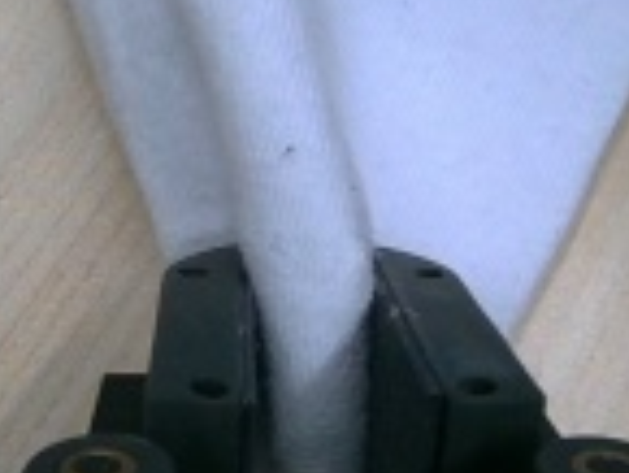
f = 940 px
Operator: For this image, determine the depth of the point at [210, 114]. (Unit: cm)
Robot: 9.7 cm
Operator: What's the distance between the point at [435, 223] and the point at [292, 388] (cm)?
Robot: 3.7 cm
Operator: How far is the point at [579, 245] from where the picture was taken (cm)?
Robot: 13.0 cm
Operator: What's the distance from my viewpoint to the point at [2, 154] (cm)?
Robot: 11.8 cm
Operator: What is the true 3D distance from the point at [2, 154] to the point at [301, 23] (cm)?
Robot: 4.7 cm
